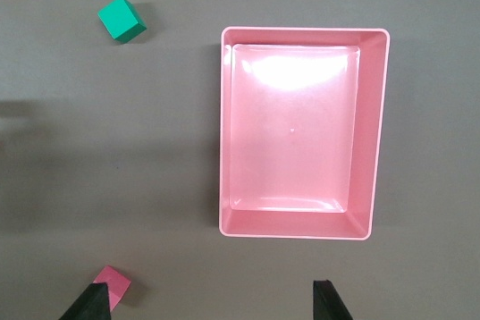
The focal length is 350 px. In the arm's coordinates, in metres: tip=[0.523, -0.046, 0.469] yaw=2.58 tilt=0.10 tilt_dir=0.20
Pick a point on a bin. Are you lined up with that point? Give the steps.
Bin: pixel (304, 30)
Where the gripper would land: (244, 145)
Gap right in the image ≈ 0.091 m
Gap up in the image ≈ 0.182 m
Image right, in the arm's axes = (cos(yaw), sin(yaw)) = (cos(2.58), sin(2.58)) = (-0.846, 0.533)
Image up, in the arm's axes = (-sin(yaw), cos(yaw)) = (-0.533, -0.846)
Move = gap right × image right + gap up × image up = 0.091 × (-0.846, 0.533) + 0.182 × (-0.533, -0.846) = (-0.174, -0.105) m
Target = tip + move = (0.523, -0.046) + (-0.174, -0.105) = (0.349, -0.151) m
Length of the move = √((-0.174)² + (-0.105)²) = 0.203 m
Lined up (within 0.02 m)? 0.203 ≥ 0.02, so no
